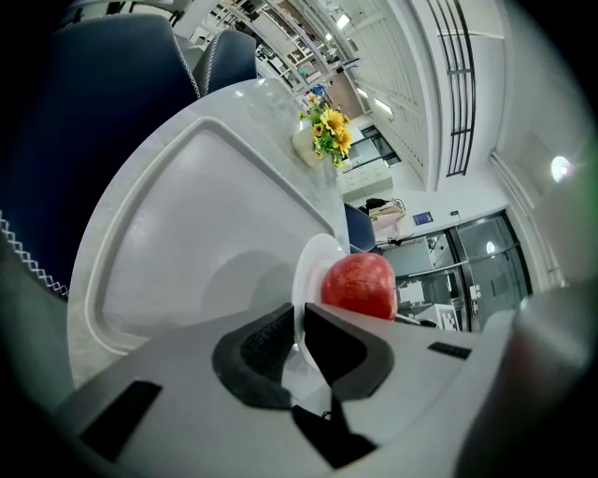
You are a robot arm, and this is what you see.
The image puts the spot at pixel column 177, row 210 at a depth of 0.11m.
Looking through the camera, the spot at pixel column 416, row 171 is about 3.18m away.
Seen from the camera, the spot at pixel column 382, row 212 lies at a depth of 2.94m.
